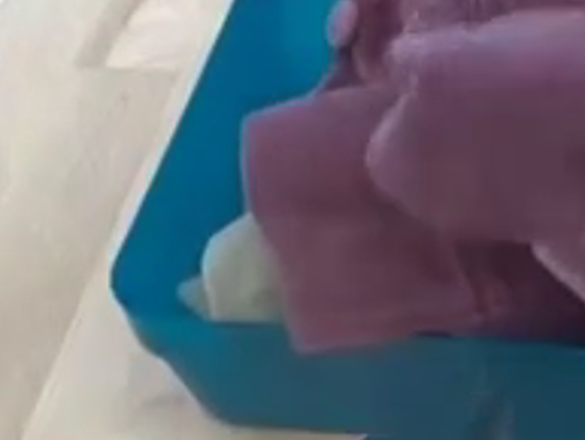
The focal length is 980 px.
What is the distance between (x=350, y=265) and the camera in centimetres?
25.2

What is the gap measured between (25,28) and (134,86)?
0.218ft

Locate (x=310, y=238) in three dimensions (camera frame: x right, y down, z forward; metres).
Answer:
(0.005, 0.005, 0.254)

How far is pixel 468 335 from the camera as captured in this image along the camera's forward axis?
0.837ft

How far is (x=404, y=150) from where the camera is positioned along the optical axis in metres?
0.226

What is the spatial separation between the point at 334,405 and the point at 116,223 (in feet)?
0.441

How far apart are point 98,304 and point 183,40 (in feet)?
0.471

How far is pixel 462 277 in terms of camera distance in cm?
24.8

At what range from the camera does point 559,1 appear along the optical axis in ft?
0.795

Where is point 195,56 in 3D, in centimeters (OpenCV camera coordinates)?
(-3.9, -7.1, 45.4)

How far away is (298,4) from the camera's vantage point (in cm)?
39.6

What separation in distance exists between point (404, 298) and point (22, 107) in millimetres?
244

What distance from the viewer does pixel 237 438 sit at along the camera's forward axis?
32.6cm

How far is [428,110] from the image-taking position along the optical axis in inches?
8.67

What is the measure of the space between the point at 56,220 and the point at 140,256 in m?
0.118

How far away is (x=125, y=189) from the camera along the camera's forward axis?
406 millimetres

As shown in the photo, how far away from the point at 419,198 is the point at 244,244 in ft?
0.192

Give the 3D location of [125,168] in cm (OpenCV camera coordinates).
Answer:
(-6.1, -2.0, 41.4)

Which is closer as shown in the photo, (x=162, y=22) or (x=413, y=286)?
(x=413, y=286)
